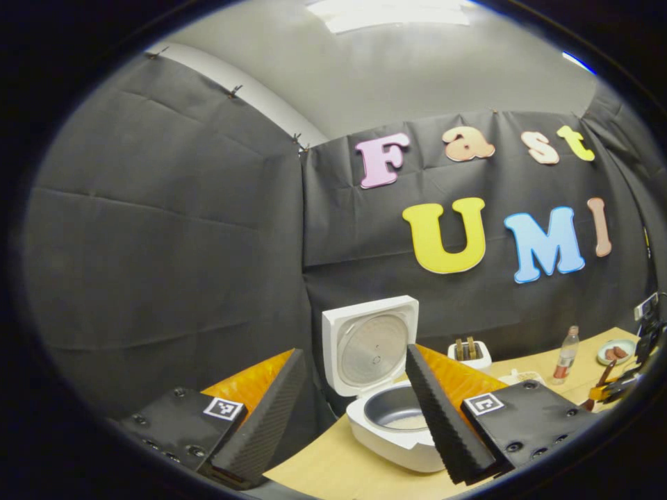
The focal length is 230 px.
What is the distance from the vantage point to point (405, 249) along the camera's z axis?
91.5 cm

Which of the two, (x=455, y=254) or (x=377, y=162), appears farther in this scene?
(x=377, y=162)

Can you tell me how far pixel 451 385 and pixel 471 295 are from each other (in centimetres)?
83.6

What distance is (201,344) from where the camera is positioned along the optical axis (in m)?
0.550

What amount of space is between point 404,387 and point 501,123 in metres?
1.427

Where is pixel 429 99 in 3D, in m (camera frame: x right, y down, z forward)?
(1.133, -2.163, 1.978)

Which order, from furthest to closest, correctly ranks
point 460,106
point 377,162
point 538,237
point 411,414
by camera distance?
point 460,106 > point 377,162 > point 538,237 > point 411,414

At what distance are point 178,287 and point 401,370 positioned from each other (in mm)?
694

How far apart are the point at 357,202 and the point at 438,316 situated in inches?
28.21

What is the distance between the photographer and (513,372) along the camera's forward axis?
480 millimetres

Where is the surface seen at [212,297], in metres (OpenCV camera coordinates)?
(-0.408, 0.176, 0.647)

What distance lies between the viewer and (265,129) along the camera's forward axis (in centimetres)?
105.0

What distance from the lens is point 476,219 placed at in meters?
0.772

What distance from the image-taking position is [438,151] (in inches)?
36.32

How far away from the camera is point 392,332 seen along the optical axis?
0.488m

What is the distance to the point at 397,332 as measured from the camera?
49.6cm

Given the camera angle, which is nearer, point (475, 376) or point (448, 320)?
point (475, 376)
